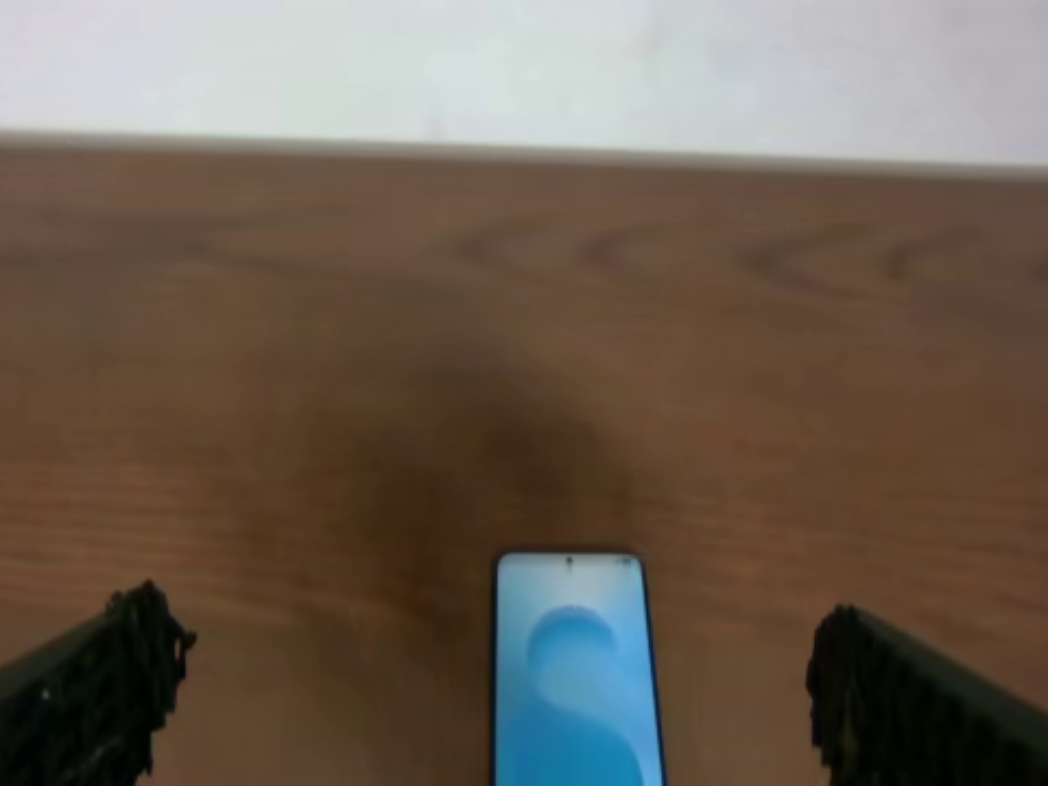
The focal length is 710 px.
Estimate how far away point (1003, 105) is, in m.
0.490
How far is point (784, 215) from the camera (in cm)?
49.8
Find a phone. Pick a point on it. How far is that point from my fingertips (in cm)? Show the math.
Where the fingertips would meet: pixel (488, 645), depth ≈ 9.5 cm
Phone: pixel (579, 734), depth ≈ 31.1 cm
Forward = object depth - fingertip depth = 31.1 - 9.5 = 21.6 cm
Right of the fingertips ≈ 3.8 cm
Down from the fingertips ≈ 11.6 cm
Total distance = sqrt(forward^2 + right^2 + down^2) = sqrt(21.6^2 + 3.8^2 + 11.6^2) = 24.8 cm
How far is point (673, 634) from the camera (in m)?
0.343
